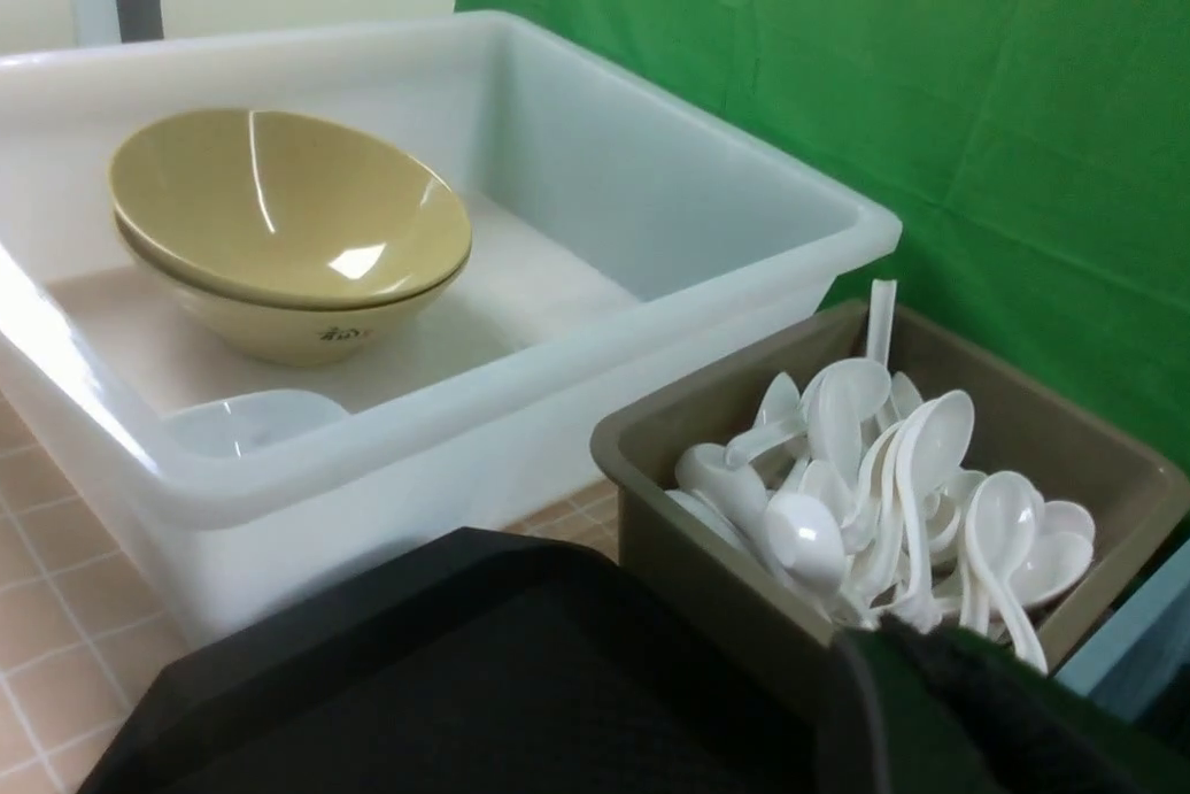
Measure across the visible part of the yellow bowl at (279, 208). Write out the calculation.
Real span ≈ 21.5 cm
Edge pixels: (113, 198), (468, 222)
Apparent span = √((468 - 113)² + (222 - 198)²) = 356 px
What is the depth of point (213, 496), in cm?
37.5
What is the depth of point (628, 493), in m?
0.508
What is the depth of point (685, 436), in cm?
58.5
